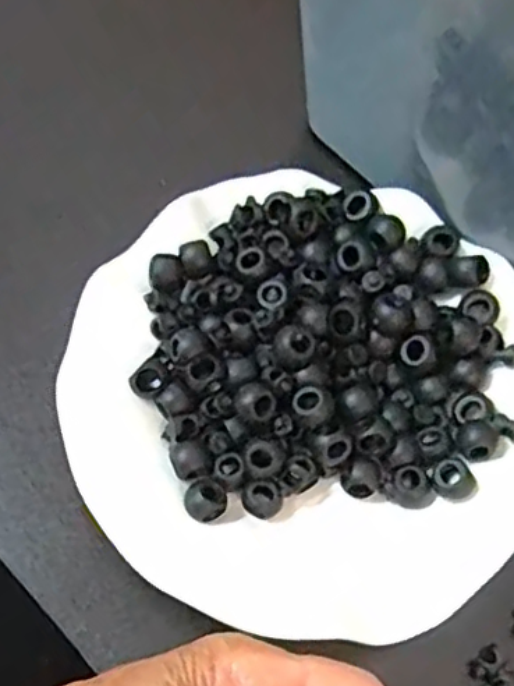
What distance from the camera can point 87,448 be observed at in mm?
291

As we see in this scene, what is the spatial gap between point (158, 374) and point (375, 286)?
0.293 feet

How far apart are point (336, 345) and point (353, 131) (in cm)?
10.6

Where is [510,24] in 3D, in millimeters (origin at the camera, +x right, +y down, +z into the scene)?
(75, -92, 267)

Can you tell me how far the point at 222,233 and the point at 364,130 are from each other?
76mm

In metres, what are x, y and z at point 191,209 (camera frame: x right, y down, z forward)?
(-0.027, -0.051, 0.332)

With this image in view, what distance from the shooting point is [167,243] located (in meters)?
0.328

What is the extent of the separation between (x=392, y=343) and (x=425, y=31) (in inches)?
4.05

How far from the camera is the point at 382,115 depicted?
341 mm

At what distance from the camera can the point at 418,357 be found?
0.309 metres

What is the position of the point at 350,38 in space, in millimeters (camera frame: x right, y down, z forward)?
(33, -109, 325)

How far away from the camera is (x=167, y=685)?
221mm

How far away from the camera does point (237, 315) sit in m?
0.310

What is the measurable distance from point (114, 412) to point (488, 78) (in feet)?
0.550

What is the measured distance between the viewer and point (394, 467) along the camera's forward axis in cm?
30.1

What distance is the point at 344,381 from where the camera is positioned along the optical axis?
307 millimetres

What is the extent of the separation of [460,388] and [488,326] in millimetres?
25

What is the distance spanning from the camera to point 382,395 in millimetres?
315
